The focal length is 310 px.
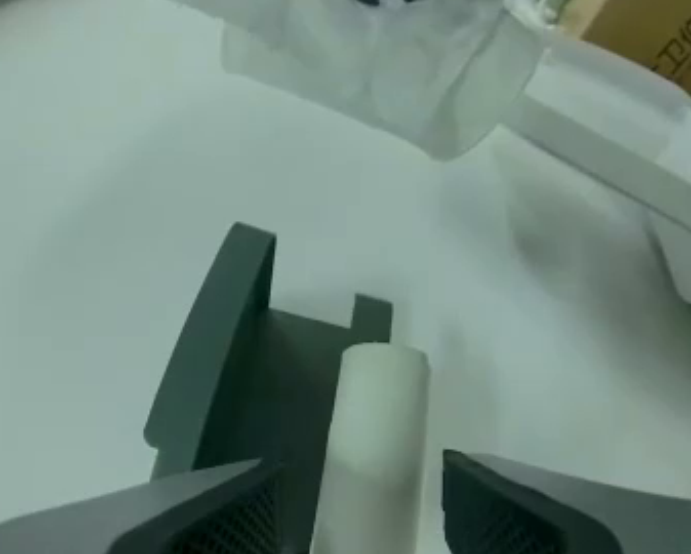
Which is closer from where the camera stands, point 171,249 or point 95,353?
point 95,353

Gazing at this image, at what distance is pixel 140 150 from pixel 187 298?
0.591 ft

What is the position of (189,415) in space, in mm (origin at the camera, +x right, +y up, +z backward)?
(-56, -48, -97)

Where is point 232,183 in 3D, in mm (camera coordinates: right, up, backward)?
(-104, 87, -274)

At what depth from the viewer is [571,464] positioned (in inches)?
7.92

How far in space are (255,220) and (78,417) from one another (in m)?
0.195

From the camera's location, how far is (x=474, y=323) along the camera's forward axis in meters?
0.255

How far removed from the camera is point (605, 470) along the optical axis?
0.203m

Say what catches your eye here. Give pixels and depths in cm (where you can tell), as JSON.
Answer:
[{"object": "bare white tube", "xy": [370, 464], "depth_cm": 8.9}, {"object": "holder", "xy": [226, 364]}]

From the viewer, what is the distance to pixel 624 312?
310 millimetres

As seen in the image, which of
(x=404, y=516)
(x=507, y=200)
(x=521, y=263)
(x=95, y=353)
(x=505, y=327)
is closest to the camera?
(x=404, y=516)

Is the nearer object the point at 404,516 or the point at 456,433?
the point at 404,516

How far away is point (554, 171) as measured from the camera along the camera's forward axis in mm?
436

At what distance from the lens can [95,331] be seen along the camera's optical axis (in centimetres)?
17.6

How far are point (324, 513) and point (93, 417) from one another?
0.161 meters

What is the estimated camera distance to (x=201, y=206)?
0.252 metres

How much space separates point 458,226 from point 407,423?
0.263 m

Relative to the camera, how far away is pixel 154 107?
0.312 m
